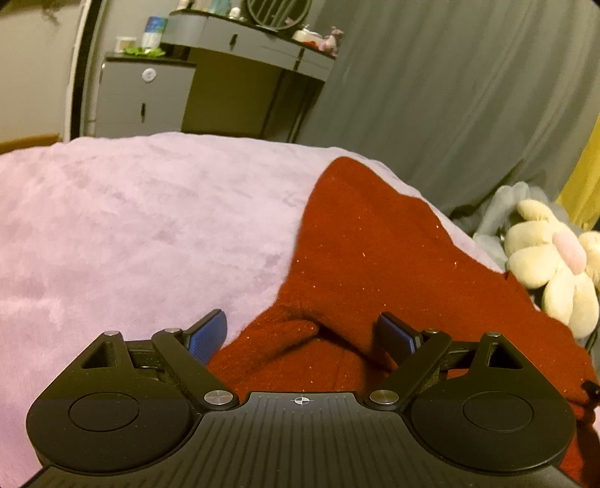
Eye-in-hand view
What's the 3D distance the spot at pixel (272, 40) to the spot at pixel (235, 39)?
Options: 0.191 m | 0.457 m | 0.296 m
0.191 m
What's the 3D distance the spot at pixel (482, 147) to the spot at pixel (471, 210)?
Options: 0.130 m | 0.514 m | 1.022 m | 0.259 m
0.259 m
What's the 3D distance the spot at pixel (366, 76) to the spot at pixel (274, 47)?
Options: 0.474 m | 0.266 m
0.474 m
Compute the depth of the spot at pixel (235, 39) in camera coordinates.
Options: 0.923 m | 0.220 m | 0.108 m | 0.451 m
0.923 m
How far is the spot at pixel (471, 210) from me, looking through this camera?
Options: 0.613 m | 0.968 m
0.968 m
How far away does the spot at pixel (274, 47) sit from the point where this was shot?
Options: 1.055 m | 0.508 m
1.055 m
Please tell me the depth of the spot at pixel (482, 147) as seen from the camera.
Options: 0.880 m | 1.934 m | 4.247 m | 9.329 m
0.880 m
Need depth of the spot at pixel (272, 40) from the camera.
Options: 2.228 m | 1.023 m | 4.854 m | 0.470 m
1.023 m
